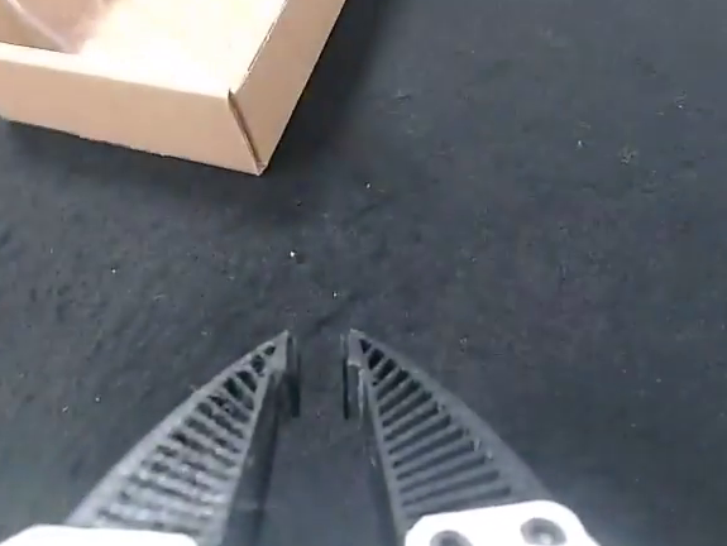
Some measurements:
range to pixel (517, 532):
0.078 m
range to pixel (311, 525):
0.190 m
range to pixel (580, 18):
0.274 m
range to pixel (625, 183):
0.228 m
range to pixel (306, 53):
0.272 m
range to pixel (200, 133):
0.243 m
